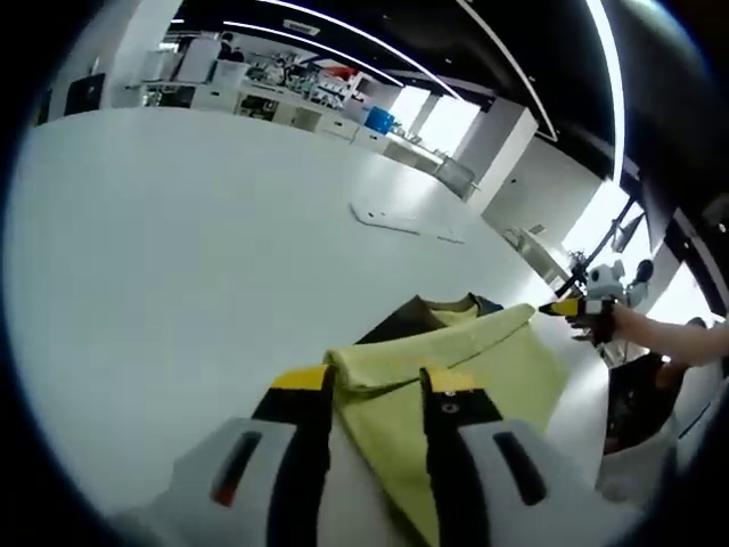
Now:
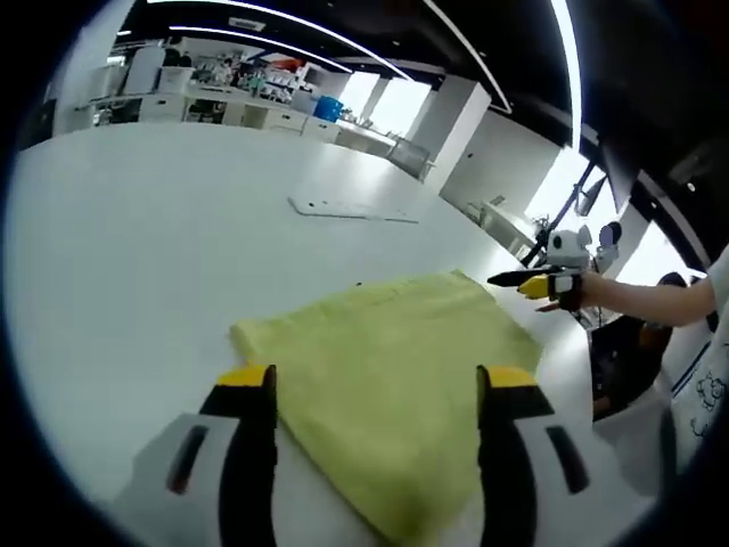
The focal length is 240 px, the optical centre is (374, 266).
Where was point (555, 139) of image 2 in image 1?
[597, 171]
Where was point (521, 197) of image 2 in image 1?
[559, 228]
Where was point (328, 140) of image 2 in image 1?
[378, 152]
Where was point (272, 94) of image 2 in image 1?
[324, 99]
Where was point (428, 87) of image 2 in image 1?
[478, 108]
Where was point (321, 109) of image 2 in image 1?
[373, 120]
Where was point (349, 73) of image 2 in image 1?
[400, 87]
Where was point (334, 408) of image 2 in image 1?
[385, 407]
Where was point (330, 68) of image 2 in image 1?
[382, 80]
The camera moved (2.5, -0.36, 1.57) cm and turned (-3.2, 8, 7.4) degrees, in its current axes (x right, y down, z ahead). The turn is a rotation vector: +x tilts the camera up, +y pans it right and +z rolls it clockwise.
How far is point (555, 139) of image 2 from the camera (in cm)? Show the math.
In image 1: (597, 171)
Lens distortion: too large to triangulate
Depth by eye: about 330.9 cm
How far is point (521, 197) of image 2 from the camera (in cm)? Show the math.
In image 1: (559, 228)
Lens distortion: too large to triangulate
Depth by eye: about 408.8 cm
